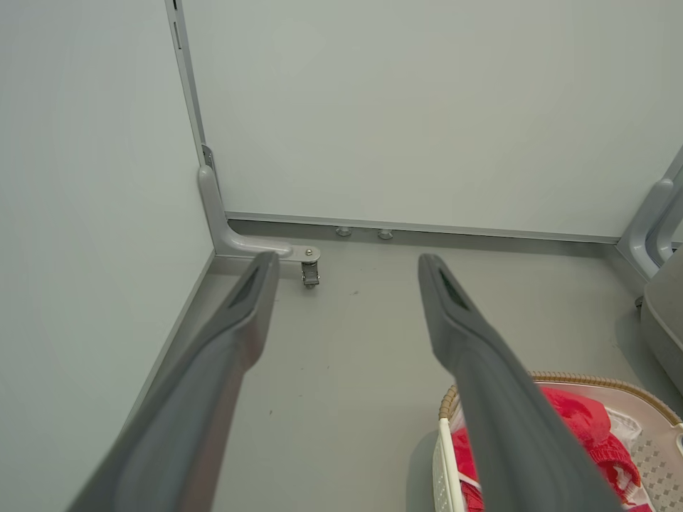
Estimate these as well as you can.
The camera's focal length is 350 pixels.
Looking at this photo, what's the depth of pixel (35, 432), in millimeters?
268 mm
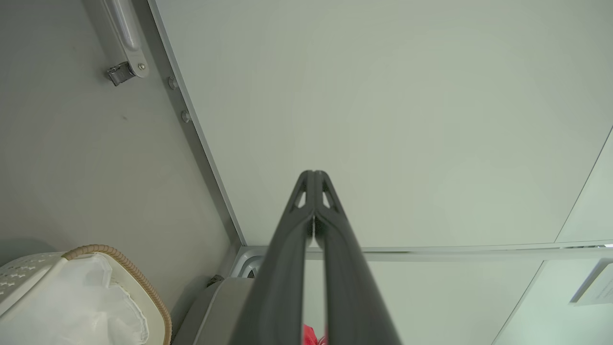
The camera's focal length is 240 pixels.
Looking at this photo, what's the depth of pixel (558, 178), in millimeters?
616 mm
